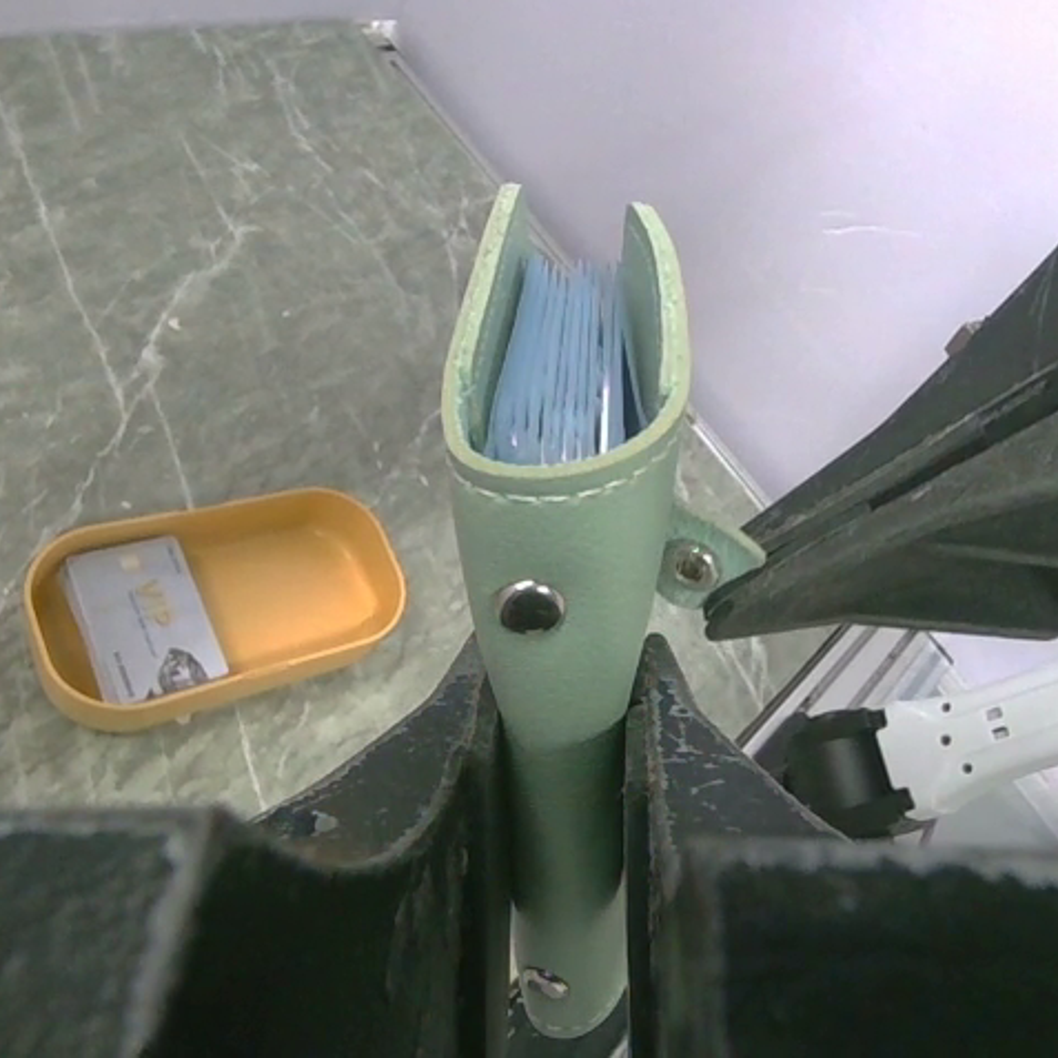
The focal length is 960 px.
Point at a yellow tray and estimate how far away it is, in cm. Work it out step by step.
Location: (298, 575)
Opposite edges: (187, 511), (240, 696)
Span in the image = sqrt((240 - 187)^2 + (696 - 511)^2) = 192 px
Real span: about 10.9 cm
Depth = focal length * real span / span in the image = 960 * 10.9 / 192 = 54.5 cm
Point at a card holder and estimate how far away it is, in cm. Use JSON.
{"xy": [577, 537], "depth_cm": 8.8}
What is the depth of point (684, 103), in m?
0.78
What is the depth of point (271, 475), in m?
0.60
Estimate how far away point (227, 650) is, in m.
0.53
